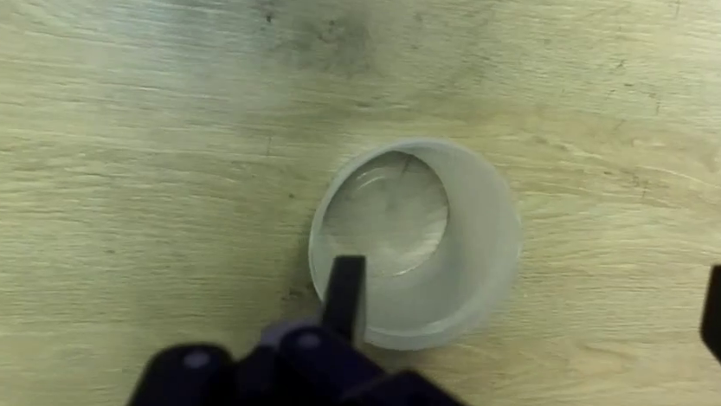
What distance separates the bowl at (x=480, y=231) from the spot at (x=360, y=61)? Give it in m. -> 0.125 meters
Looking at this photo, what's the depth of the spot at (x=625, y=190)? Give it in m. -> 0.438 meters
